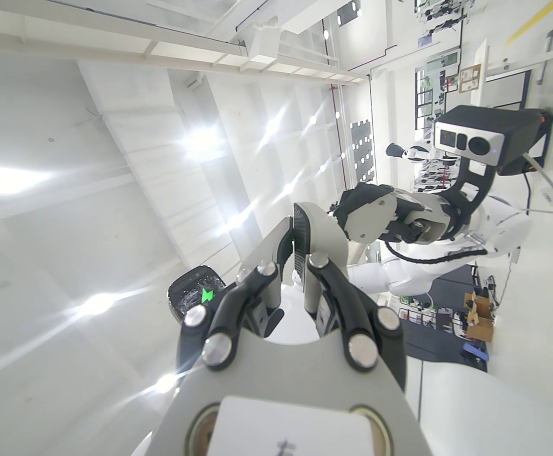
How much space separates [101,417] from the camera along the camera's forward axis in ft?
11.821

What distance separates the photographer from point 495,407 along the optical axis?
0.235 metres

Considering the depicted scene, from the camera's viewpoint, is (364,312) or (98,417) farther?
(98,417)

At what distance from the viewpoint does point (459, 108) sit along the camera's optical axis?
0.602 feet

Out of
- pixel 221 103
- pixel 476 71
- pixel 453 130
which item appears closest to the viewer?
pixel 453 130

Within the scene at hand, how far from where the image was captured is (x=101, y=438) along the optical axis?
3.490 meters

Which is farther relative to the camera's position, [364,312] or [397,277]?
[397,277]

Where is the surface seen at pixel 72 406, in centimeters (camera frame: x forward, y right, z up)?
(335.8, -391.2, -343.6)

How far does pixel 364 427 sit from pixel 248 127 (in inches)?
244.35

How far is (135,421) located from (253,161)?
6.373m

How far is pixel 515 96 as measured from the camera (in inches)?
89.02

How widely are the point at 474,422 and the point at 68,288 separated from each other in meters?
5.841

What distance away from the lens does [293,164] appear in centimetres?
636.8

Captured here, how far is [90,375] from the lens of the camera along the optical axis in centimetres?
355.3

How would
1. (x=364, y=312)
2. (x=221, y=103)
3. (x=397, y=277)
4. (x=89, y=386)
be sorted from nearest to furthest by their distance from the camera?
(x=364, y=312) < (x=397, y=277) < (x=89, y=386) < (x=221, y=103)

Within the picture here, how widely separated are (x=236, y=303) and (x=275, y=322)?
38.7 centimetres

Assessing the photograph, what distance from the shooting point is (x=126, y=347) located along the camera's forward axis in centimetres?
394.4

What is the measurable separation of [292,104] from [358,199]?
7110 mm

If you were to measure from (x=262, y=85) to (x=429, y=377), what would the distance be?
22.279 feet

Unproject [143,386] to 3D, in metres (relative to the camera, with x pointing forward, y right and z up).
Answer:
(4.069, -3.150, -3.660)

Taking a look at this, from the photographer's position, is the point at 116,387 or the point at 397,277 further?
the point at 116,387

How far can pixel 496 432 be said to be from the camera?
21.7 centimetres

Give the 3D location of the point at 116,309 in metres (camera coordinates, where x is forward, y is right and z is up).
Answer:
(3.881, -3.546, -1.933)
